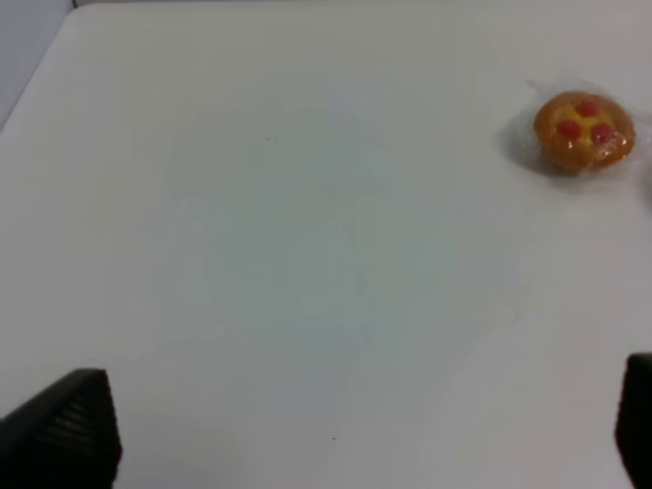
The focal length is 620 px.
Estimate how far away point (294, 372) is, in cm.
35.9
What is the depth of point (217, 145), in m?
0.49
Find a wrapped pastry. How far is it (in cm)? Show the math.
Pixel: (586, 132)
Edges: (540, 146), (627, 114)
Span in the image = sqrt((627 - 540)^2 + (146 - 114)^2) = 93 px
Physical span: about 6.8 cm
Depth = focal length * physical span / span in the image = 620 * 6.8 / 93 = 45.3 cm
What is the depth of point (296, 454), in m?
0.33
